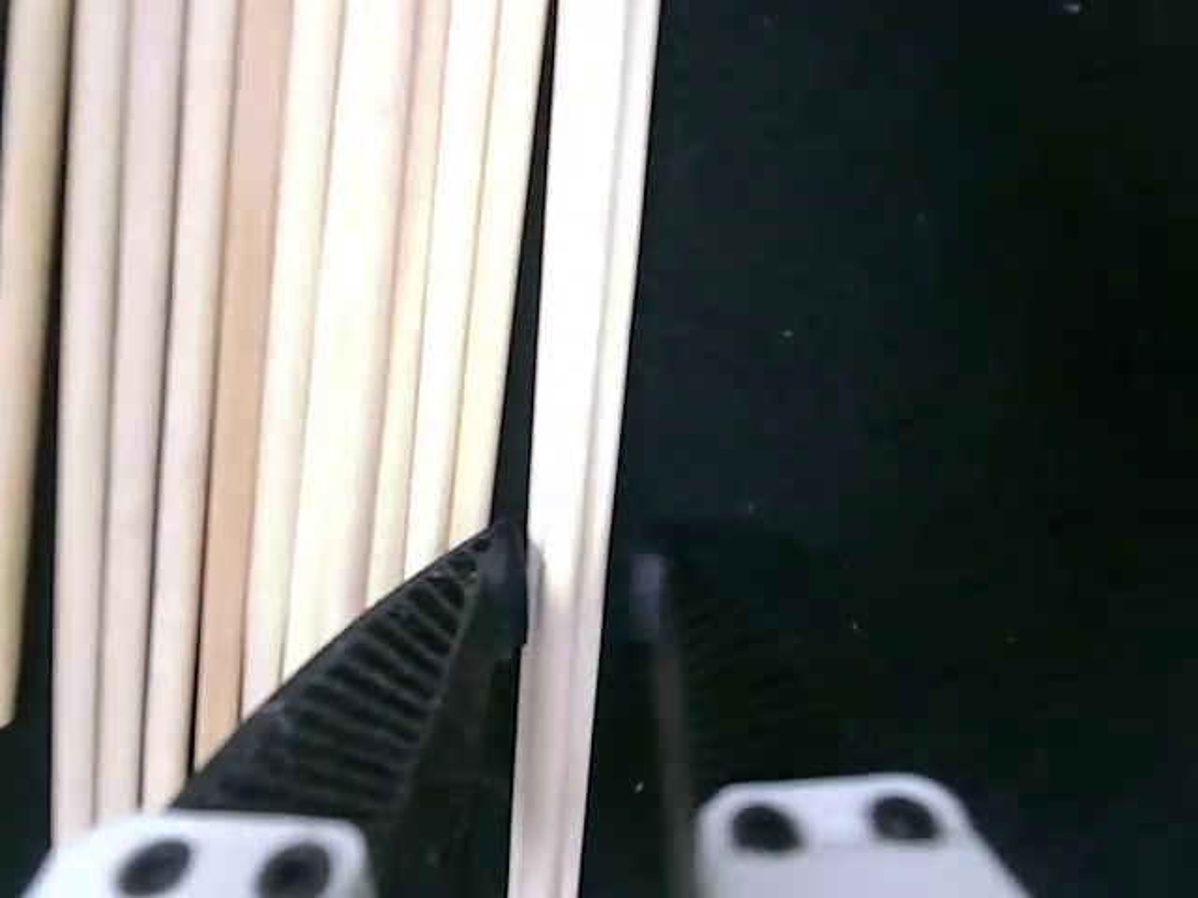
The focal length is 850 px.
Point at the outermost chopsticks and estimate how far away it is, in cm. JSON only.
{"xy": [594, 283], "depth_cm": 10.9}
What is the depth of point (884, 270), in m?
0.113
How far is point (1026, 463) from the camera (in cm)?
12.2
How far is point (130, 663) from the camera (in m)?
0.124
